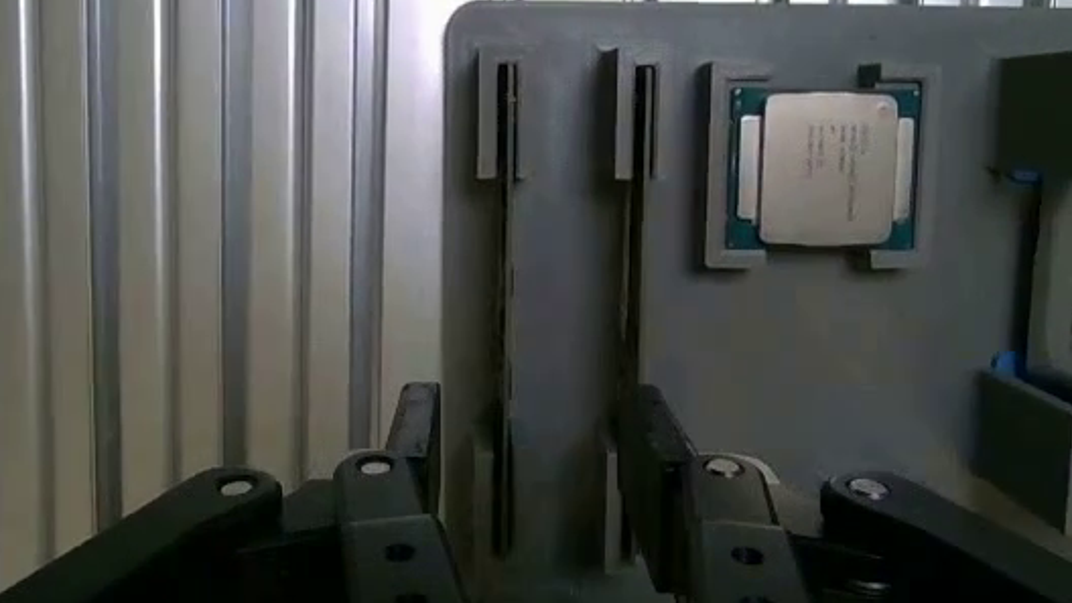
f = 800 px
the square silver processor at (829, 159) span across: 37 millimetres
